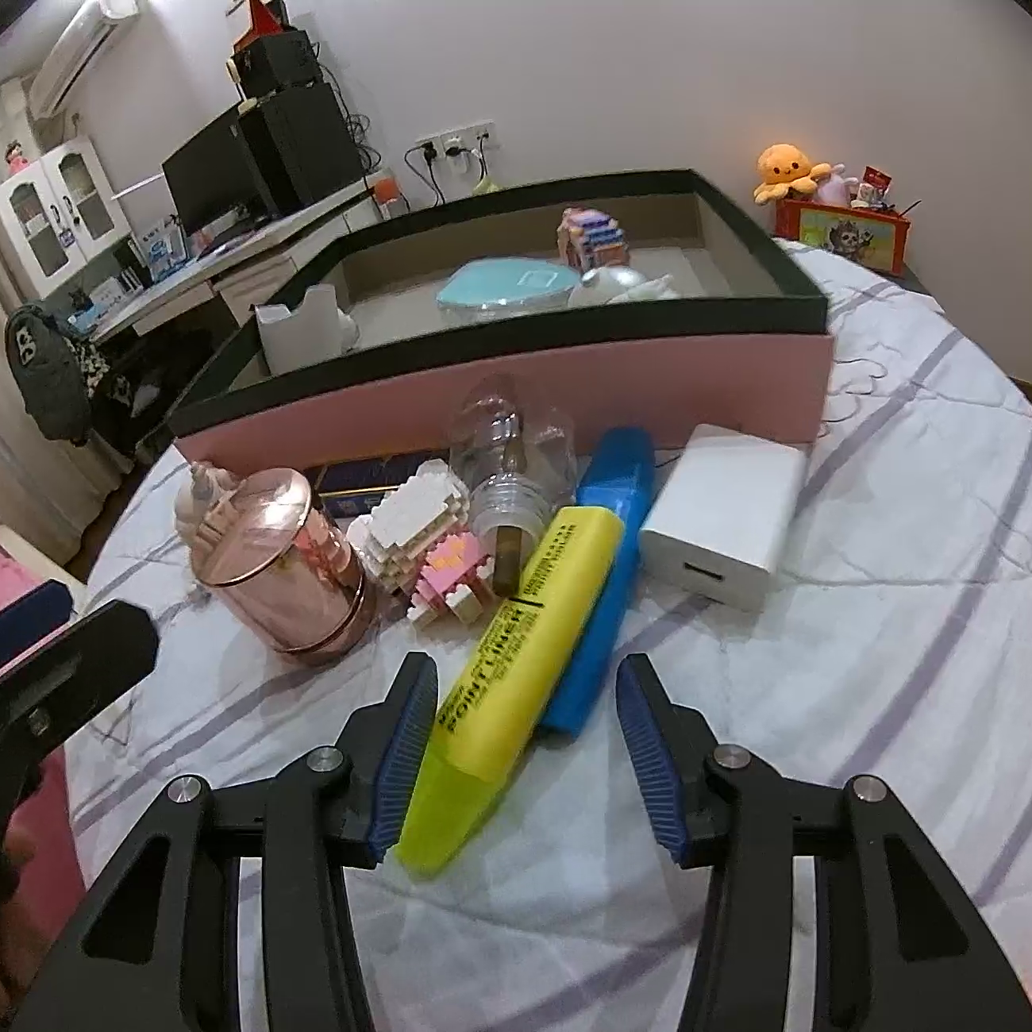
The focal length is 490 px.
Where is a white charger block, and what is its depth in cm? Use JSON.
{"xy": [712, 535], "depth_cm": 12.4}
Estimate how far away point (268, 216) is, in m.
1.062
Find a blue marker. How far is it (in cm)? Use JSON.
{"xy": [619, 475], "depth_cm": 15.2}
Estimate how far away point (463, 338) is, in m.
0.149
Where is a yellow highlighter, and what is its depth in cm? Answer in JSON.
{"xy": [487, 718], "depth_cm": 10.4}
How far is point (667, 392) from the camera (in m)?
0.155
